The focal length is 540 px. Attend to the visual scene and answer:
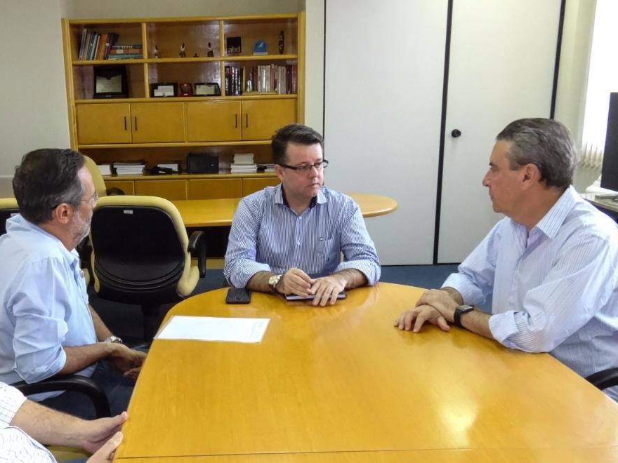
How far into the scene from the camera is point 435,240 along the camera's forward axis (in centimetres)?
482

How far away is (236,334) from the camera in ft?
5.06

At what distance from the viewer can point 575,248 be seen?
145 cm

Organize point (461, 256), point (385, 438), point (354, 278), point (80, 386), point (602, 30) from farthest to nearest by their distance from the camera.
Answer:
point (461, 256), point (602, 30), point (354, 278), point (80, 386), point (385, 438)

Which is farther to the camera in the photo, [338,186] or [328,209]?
[338,186]

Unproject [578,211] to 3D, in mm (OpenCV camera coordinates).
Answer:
(763, -57, 1537)

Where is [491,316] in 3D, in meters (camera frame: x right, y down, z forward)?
(0.51, 0.23, 1.50)

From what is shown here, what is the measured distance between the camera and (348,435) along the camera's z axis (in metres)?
1.06

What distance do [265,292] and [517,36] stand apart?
12.0 ft

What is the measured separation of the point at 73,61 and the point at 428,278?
3.63 meters

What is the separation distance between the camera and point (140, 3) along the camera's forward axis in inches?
201

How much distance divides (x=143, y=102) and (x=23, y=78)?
1.10 meters

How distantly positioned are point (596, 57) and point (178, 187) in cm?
363

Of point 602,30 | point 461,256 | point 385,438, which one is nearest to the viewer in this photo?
point 385,438

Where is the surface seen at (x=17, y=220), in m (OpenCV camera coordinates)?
(-0.84, -0.03, 1.57)

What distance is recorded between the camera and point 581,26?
168 inches

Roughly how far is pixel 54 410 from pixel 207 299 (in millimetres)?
632

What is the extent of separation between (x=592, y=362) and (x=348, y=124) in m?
3.36

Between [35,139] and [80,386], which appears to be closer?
[80,386]

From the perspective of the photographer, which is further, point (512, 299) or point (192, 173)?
point (192, 173)

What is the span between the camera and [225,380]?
4.20 ft

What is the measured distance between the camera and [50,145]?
5.05 meters

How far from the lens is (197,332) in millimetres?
1565
